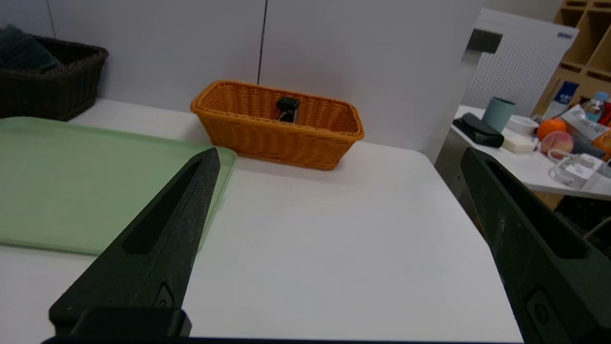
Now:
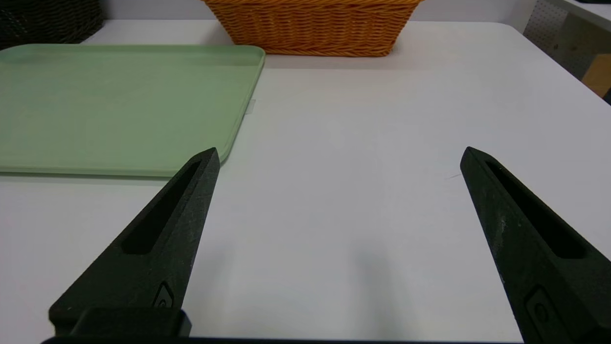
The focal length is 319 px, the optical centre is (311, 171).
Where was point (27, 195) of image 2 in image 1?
[27, 266]
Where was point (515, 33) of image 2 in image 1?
[427, 163]
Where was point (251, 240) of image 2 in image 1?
[215, 319]
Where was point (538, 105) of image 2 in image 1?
[433, 227]
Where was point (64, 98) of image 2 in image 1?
[60, 175]
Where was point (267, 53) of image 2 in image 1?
[238, 155]
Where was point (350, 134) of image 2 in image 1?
[297, 237]
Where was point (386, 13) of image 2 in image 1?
[333, 144]
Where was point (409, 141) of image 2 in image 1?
[339, 247]
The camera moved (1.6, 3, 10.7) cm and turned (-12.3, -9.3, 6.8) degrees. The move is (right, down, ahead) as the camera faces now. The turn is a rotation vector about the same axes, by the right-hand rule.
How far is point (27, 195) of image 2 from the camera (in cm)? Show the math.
In image 1: (27, 266)
Lens distortion: small
With the camera's turn undone = (27, 266) rotated by (12.3, 9.3, -6.8) degrees = (125, 213)
Parallax in x = 125 - 27 = 98 px
Pixels from centre = 125 - 311 = -186 px
Depth = (focal length * move right - pixels from centre * move ahead) / parallax = (319 * 1.6 - (-186) * 10.7) / 98 = (510.4 - (-1990.2)) / 98 = 2500.6 / 98 = 25.5 cm
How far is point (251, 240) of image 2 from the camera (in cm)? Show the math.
In image 1: (215, 319)
Lens distortion: small
With the camera's turn undone = (215, 319) rotated by (12.3, 9.3, -6.8) degrees = (286, 245)
Parallax in x = 286 - 251 = 35 px
Pixels from centre = 286 - 311 = -25 px
Depth = (focal length * move right - pixels from centre * move ahead) / parallax = (319 * 1.6 - (-25) * 10.7) / 35 = (510.4 - (-267.5)) / 35 = 777.9 / 35 = 22.2 cm
